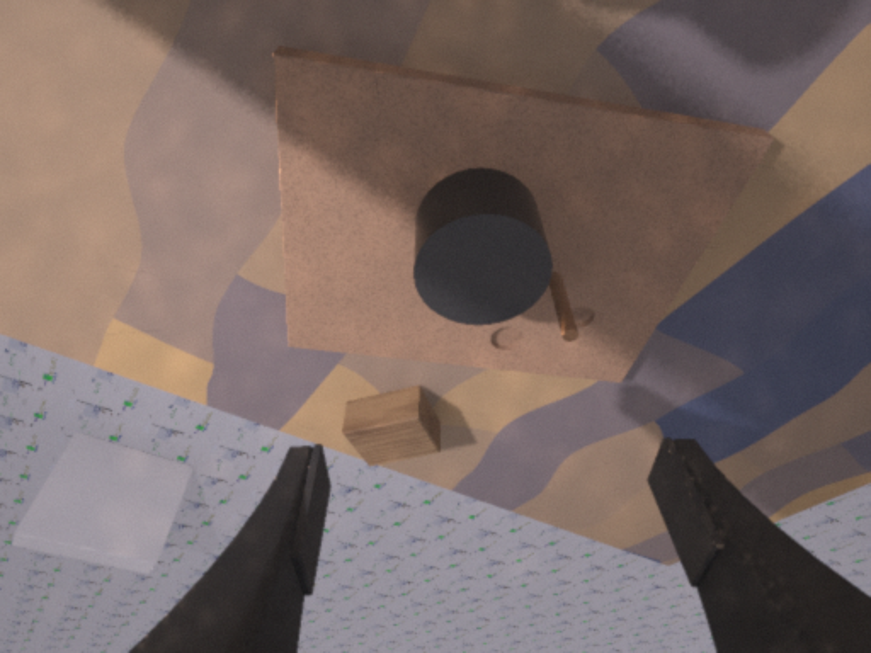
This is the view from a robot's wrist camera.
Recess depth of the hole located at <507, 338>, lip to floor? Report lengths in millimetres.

3

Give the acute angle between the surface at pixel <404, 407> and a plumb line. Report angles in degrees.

0

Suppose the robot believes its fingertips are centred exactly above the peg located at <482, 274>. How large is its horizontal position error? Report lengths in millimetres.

4

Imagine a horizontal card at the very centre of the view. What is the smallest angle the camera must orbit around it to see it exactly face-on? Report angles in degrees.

43

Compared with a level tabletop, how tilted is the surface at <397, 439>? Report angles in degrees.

0

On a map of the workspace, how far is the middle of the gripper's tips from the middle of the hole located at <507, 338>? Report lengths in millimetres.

59

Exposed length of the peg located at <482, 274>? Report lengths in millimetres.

30

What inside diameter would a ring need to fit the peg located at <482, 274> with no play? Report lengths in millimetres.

45

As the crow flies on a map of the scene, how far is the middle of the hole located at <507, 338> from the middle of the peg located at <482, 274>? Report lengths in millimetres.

61

